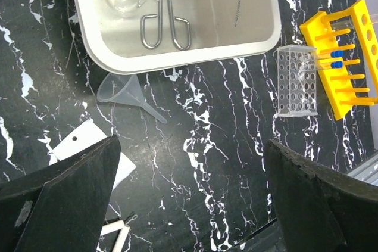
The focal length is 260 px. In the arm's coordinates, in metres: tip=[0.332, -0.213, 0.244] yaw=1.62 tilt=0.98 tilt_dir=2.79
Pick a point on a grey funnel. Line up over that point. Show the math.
Grey funnel: at (125, 94)
Where the gripper would land: (107, 123)
Gap right in the picture ~ 0.025 m
Gap up in the picture ~ 0.039 m
Picture right, in the arm's axes = (cos(yaw), sin(yaw)) = (cos(1.62), sin(1.62)) = (-0.049, 0.999)
Picture up, in the arm's axes = (-sin(yaw), cos(yaw)) = (-0.999, -0.049)
Move = gap right * picture right + gap up * picture up = 0.025 * (-0.049, 0.999) + 0.039 * (-0.999, -0.049) = (-0.040, 0.023) m
Target = tip + move = (0.332, -0.213) + (-0.040, 0.023) = (0.292, -0.190) m
Length of the move = sqrt((-0.040)**2 + 0.023**2) = 0.046 m
Lined up before the move (within 0.02 m)? 0.046 >= 0.02, so no
